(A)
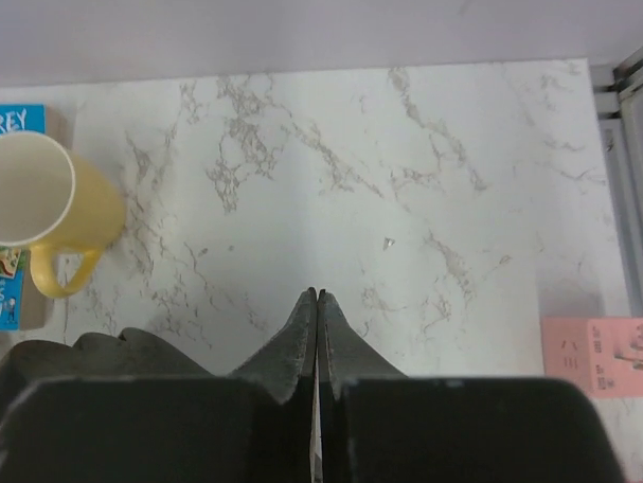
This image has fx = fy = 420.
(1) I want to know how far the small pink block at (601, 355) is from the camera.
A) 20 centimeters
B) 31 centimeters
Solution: B)
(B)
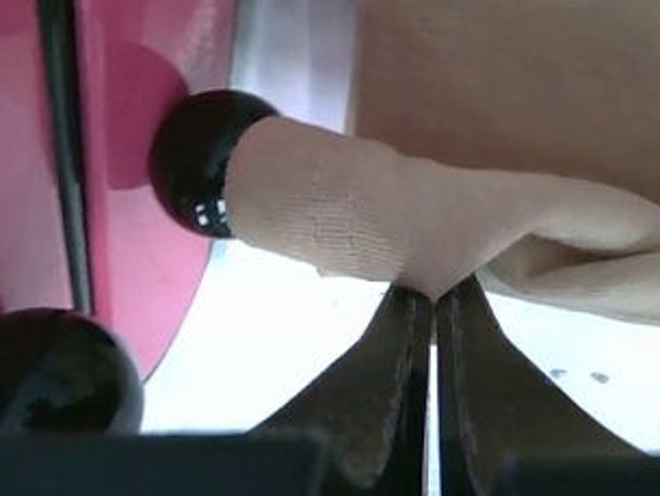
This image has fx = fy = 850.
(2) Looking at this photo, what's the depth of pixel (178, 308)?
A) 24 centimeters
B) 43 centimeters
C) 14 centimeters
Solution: A)
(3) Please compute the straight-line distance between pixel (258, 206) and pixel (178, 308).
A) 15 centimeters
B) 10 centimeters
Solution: B)
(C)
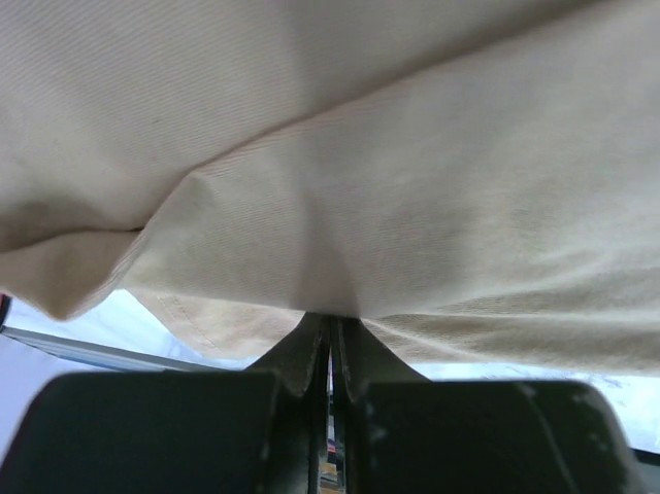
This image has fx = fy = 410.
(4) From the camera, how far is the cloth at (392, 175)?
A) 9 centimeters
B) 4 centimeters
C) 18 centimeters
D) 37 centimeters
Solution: A)
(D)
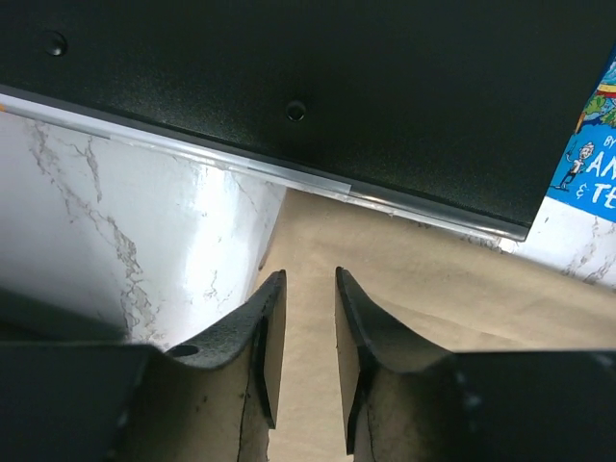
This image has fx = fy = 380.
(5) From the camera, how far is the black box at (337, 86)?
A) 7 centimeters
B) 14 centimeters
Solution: B)
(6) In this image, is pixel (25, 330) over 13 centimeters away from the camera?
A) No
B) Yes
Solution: B)
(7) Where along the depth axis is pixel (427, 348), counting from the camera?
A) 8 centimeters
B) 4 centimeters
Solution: A)
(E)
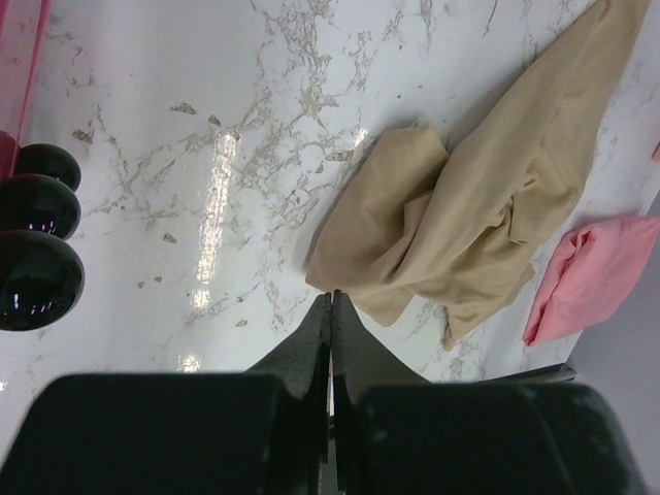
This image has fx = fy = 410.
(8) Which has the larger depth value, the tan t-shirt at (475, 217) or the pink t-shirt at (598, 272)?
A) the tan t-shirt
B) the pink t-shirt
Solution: B)
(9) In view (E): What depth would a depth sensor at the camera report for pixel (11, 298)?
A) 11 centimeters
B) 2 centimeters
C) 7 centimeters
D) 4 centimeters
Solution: A)
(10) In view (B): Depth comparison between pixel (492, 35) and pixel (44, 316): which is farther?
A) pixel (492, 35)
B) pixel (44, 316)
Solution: A)
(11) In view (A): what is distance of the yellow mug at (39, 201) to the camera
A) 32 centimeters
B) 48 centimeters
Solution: A)
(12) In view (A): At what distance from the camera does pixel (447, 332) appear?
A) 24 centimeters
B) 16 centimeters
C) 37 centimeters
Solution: C)
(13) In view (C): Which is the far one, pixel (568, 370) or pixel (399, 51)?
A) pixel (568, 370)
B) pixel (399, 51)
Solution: A)
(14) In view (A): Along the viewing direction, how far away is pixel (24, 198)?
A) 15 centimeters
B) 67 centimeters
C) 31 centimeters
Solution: C)
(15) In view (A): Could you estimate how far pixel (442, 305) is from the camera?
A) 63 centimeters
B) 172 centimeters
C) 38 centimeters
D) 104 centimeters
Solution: C)
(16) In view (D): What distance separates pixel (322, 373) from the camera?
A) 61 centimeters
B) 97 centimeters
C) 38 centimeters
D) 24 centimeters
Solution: D)
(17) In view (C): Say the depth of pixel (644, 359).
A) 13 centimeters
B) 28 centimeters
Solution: A)
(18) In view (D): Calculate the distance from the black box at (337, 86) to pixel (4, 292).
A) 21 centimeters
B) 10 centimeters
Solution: A)
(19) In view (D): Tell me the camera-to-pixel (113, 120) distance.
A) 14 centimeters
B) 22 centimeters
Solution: A)
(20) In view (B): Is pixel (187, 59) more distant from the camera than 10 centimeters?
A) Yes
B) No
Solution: A)
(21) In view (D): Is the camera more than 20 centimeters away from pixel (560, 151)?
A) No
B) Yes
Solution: A)
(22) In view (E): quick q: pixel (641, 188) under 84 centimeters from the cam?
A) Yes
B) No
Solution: A)
